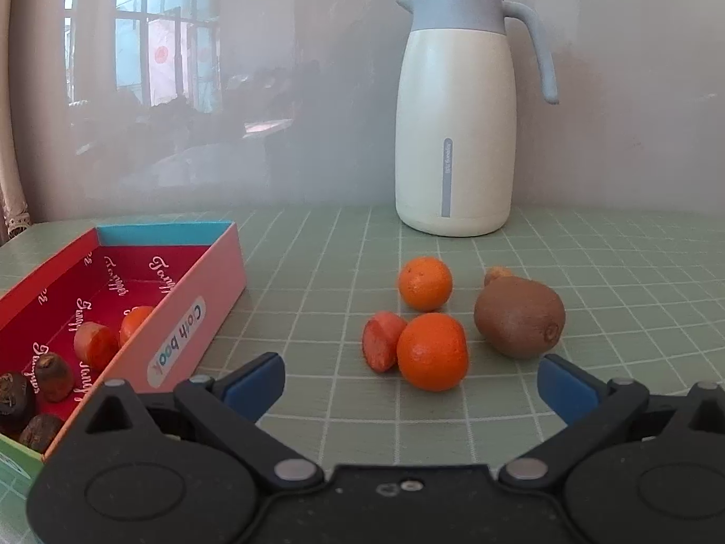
[request] Suppose a person claims the tangerine located at column 431, row 342 is closer to the lens than the white thermos jug. Is that person right or wrong? Answer in JSON.
[reply] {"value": "right"}
[request] If a loop walks image rows from top to bottom, which of the tangerine located at column 431, row 342 or the white thermos jug does it hit last? Answer in JSON.
[reply] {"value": "the tangerine"}
[request] Scanning the photo from top to bottom, do you reach the white thermos jug before the tangerine located at column 431, row 342? Answer in JSON.
[reply] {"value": "yes"}
[request] Is the box located at column 188, row 295 closest to the left or right edge of the photo? Answer in JSON.
[reply] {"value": "left"}
